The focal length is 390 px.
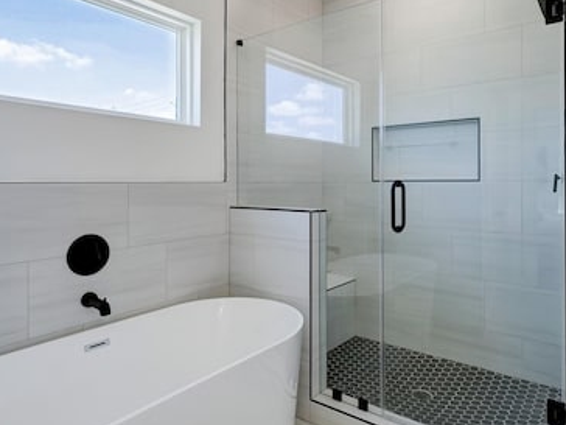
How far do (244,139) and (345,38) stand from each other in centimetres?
92

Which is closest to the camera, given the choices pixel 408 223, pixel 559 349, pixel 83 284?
pixel 559 349

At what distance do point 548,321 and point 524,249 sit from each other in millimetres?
367

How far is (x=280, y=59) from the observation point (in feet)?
8.51

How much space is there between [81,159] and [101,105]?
338mm

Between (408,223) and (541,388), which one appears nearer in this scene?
(541,388)

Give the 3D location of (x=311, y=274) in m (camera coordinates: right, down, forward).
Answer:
(0.16, 0.32, 2.08)

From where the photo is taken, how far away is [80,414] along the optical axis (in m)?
1.68

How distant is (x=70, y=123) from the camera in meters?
1.77

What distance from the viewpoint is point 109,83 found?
6.64 feet

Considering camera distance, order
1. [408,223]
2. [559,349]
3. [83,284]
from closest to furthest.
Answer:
[559,349]
[83,284]
[408,223]

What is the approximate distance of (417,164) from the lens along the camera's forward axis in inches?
87.9

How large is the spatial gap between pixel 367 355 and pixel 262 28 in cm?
221

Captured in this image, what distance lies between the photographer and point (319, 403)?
2.10m

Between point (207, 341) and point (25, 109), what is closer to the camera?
point (25, 109)

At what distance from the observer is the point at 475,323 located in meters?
2.19

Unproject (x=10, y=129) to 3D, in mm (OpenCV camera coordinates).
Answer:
(-1079, -340, 1603)

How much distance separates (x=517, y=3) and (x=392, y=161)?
1.01m

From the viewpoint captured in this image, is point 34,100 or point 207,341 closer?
point 34,100

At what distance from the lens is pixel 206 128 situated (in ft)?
7.64

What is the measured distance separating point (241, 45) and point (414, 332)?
2.10 metres

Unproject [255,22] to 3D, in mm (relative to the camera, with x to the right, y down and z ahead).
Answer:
(-177, -1305, 2558)

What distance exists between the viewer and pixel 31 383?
1607 millimetres
